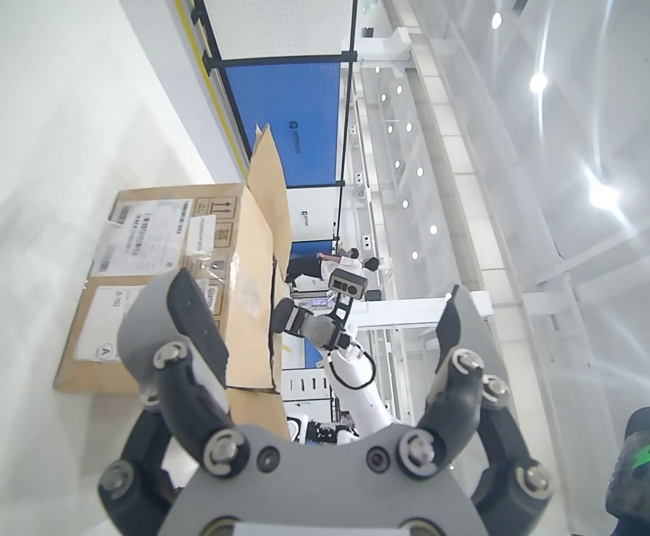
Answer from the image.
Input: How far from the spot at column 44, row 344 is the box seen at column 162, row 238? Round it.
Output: about 14 cm
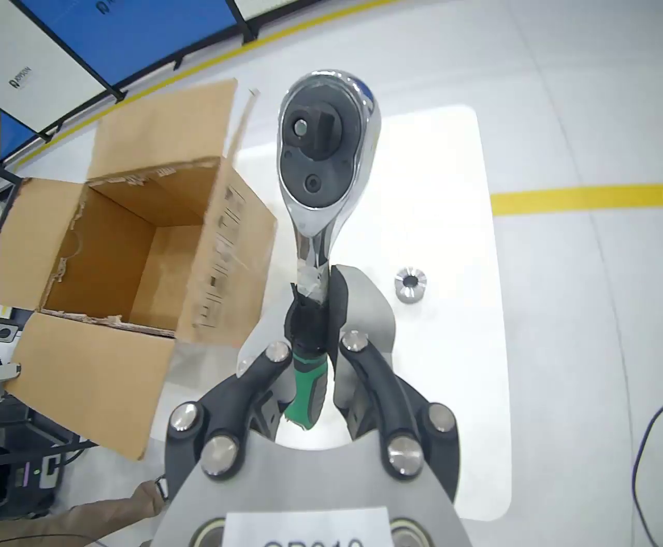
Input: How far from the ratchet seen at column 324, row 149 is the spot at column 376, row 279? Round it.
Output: about 31 cm
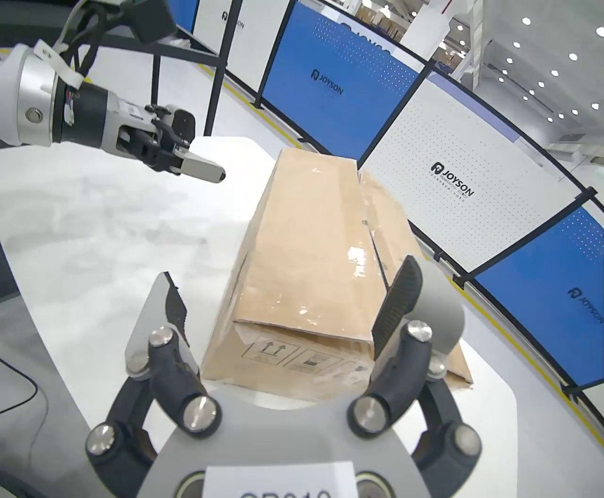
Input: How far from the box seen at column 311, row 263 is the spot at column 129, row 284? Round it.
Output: about 24 cm
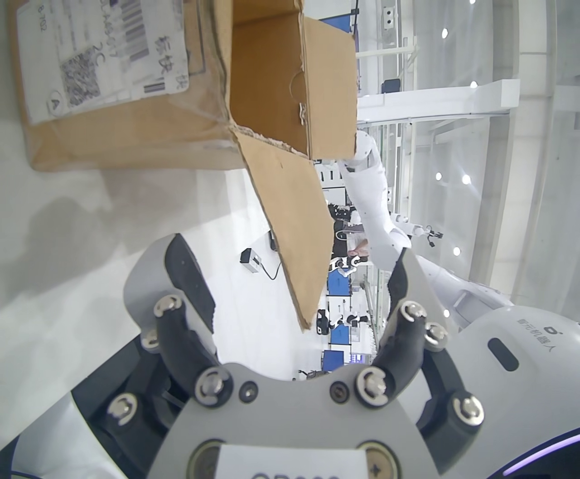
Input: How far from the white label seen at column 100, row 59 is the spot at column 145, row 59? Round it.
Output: about 3 cm
